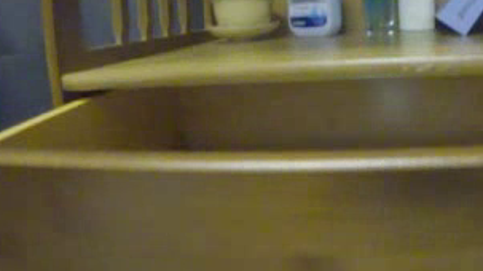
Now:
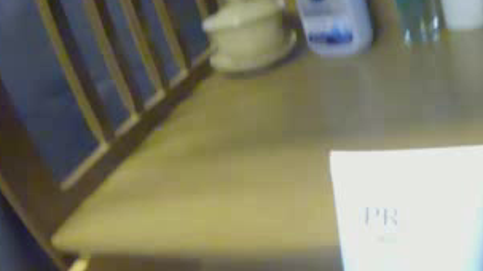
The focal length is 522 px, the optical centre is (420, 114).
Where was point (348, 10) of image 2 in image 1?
[326, 0]
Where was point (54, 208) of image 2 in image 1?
[76, 61]
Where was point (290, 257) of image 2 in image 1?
[257, 83]
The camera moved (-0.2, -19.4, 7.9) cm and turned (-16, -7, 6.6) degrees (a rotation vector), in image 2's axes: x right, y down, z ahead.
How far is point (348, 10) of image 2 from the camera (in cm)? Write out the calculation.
In image 1: (326, 0)
Lens distortion: too large to triangulate
Estimated depth ~ 45.4 cm
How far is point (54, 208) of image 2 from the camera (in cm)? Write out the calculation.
In image 1: (76, 61)
Lens distortion: too large to triangulate
Estimated depth ~ 28.1 cm
